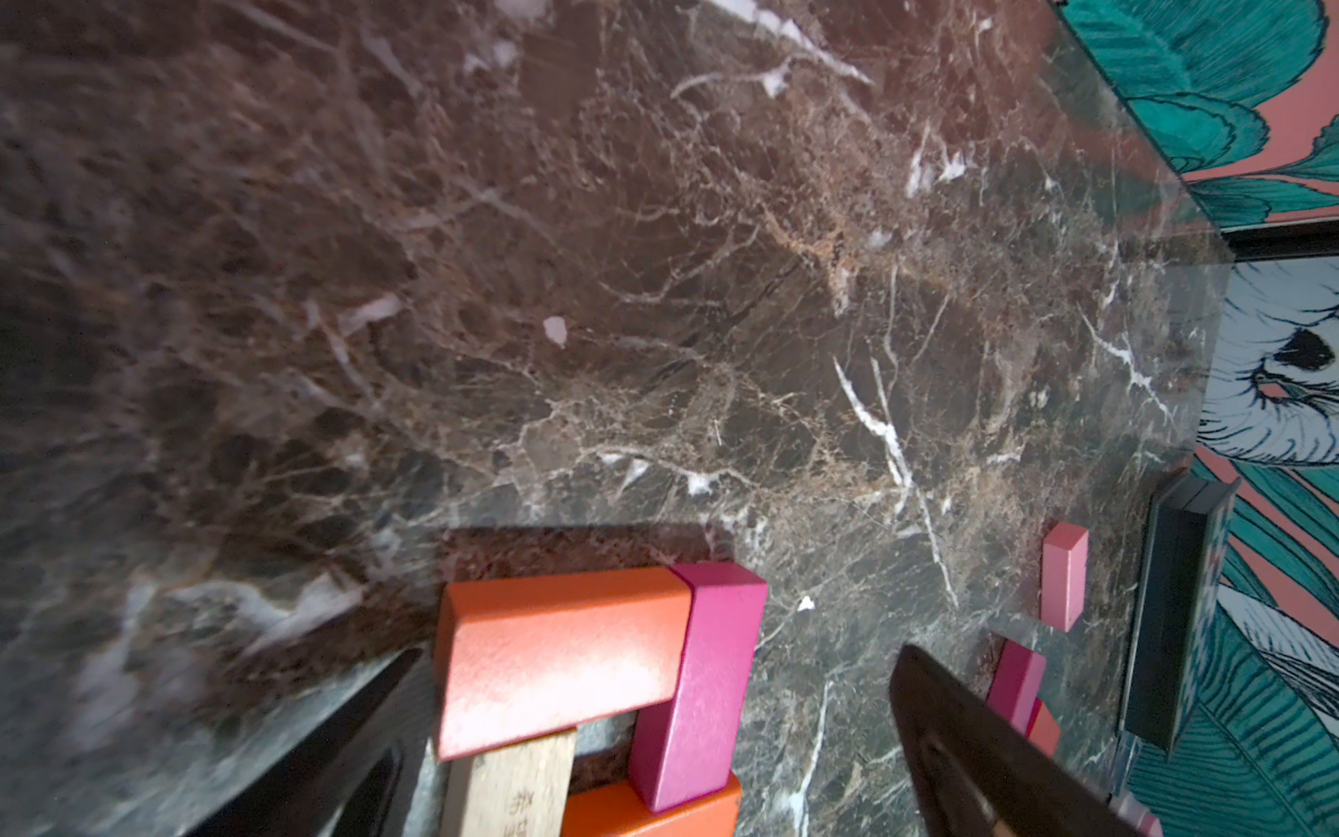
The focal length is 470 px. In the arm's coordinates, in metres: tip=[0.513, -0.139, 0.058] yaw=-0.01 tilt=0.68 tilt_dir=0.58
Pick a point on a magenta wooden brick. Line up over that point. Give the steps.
Magenta wooden brick: pixel (685, 734)
Going straight down, the gripper lands at: (609, 622)
Offset right in the image ≈ 0.023 m
Offset up in the image ≈ -0.040 m
Image right, in the arm's axes = (cos(yaw), sin(yaw)) = (cos(-0.01), sin(-0.01)) = (1.000, -0.010)
Image up, in the arm's axes = (-sin(yaw), cos(yaw)) = (0.010, 1.000)
Move = offset right × image right + offset up × image up = 0.023 × (1.000, -0.010) + (-0.040) × (0.010, 1.000) = (0.023, -0.040) m
Target = tip + move = (0.513, -0.139) + (0.023, -0.040) = (0.536, -0.179) m
Length of the move = √(0.023² + (-0.040)²) = 0.046 m
Lined up already (within 0.02 m)? 0.046 ≥ 0.02, so no
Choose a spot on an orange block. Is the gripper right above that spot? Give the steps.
Orange block: pixel (560, 652)
Going straight down, the gripper lands at: (609, 622)
Offset right in the image ≈ -0.013 m
Offset up in the image ≈ -0.004 m
Image right, in the arm's axes = (cos(yaw), sin(yaw)) = (cos(-0.01), sin(-0.01)) = (1.000, -0.010)
Image up, in the arm's axes = (-sin(yaw), cos(yaw)) = (0.010, 1.000)
Move = offset right × image right + offset up × image up = -0.013 × (1.000, -0.010) + (-0.004) × (0.010, 1.000) = (-0.013, -0.004) m
Target = tip + move = (0.513, -0.139) + (-0.013, -0.004) = (0.500, -0.143) m
Length of the move = √((-0.013)² + (-0.004)²) = 0.014 m
Lined up (within 0.02 m)? 0.014 < 0.02, so yes
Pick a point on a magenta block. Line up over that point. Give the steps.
Magenta block: pixel (1067, 542)
Going straight down, the gripper lands at: (609, 622)
Offset right in the image ≈ 0.330 m
Offset up in the image ≈ -0.056 m (measured in the arm's xy plane; from this camera angle, the point appears above the landing spot)
Image right, in the arm's axes = (cos(yaw), sin(yaw)) = (cos(-0.01), sin(-0.01)) = (1.000, -0.010)
Image up, in the arm's axes = (-sin(yaw), cos(yaw)) = (0.010, 1.000)
Move = offset right × image right + offset up × image up = 0.330 × (1.000, -0.010) + (-0.056) × (0.010, 1.000) = (0.329, -0.059) m
Target = tip + move = (0.513, -0.139) + (0.329, -0.059) = (0.842, -0.198) m
Length of the move = √(0.329² + (-0.059)²) = 0.334 m
Lined up already (within 0.02 m)? 0.334 ≥ 0.02, so no
